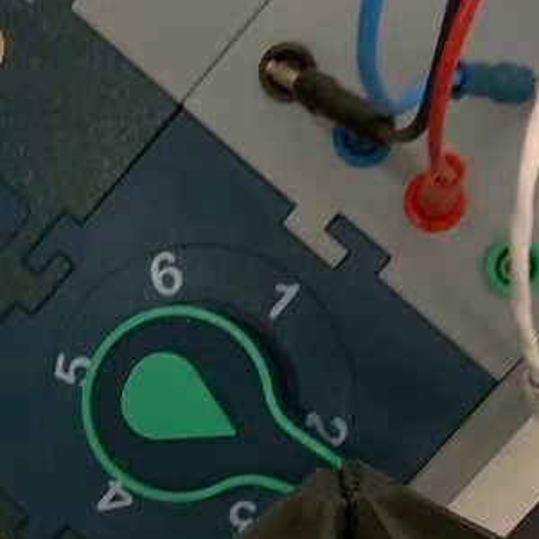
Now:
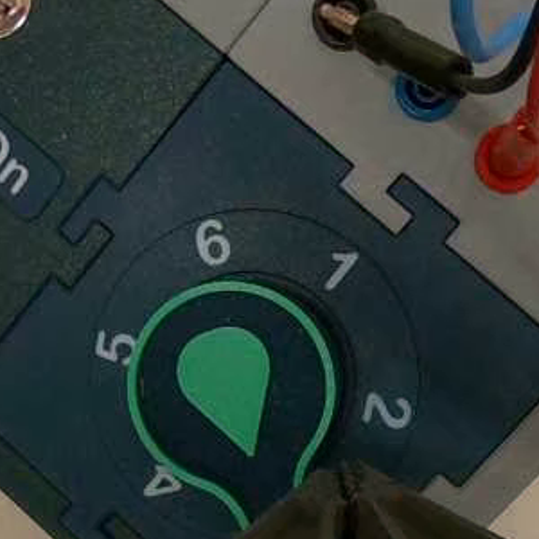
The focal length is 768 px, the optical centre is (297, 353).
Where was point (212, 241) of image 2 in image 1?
[166, 272]
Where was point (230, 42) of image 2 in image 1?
[185, 93]
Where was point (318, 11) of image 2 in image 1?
[264, 68]
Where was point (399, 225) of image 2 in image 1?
[336, 260]
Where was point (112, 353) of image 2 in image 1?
[70, 375]
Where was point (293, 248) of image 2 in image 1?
[240, 280]
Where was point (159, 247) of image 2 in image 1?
[116, 277]
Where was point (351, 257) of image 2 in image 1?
[292, 288]
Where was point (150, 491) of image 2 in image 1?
[103, 505]
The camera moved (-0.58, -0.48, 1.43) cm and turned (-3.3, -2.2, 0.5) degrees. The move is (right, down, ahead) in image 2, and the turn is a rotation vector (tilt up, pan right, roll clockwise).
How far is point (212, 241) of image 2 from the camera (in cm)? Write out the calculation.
Match in image 1: (166, 272)
Lens distortion: small
Without the rotation = (166, 272) rotated by (3.3, 2.2, -0.5) degrees = (194, 229)
Disparity in x = 194 - 212 = -18 px
Pixels from centre = 194 - 297 = -103 px
Depth = (focal length × move right - pixels from centre × move ahead) / disparity = (768 × (-0.58) - (-103) × 1.43) / (-18) = (-445.44 - (-147.29)) / (-18) = -298.15 / (-18) = 16.6 cm
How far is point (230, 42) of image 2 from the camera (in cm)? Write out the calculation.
Match in image 1: (185, 93)
Lens distortion: small
Without the rotation = (185, 93) rotated by (3.3, 2.2, -0.5) degrees = (210, 45)
Disparity in x = 210 - 230 = -20 px
Pixels from centre = 210 - 297 = -87 px
Depth = (focal length × move right - pixels from centre × move ahead) / disparity = (768 × (-0.58) - (-87) × 1.43) / (-20) = (-445.44 - (-124.41)) / (-20) = -321.03 / (-20) = 16.1 cm
